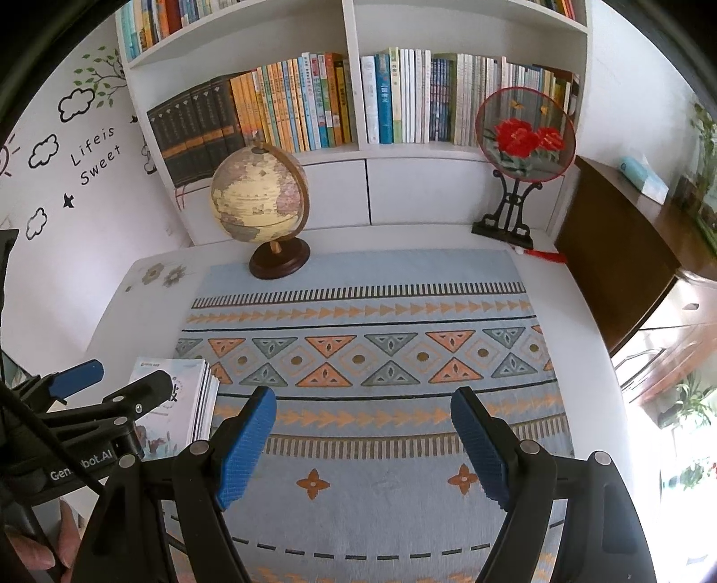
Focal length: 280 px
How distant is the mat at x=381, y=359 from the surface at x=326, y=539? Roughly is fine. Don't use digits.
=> eleven inches
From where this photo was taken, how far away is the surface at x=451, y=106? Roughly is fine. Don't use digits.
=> seventeen inches
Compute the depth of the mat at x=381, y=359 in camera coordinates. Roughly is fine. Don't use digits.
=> sixteen inches
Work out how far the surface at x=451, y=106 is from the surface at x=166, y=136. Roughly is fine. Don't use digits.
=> twenty-five inches
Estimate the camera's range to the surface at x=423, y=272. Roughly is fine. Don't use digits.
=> twenty inches
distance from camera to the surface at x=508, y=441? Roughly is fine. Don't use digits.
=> three inches
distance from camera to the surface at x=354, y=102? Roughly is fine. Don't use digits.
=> sixteen inches
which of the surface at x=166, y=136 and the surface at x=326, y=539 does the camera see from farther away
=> the surface at x=166, y=136
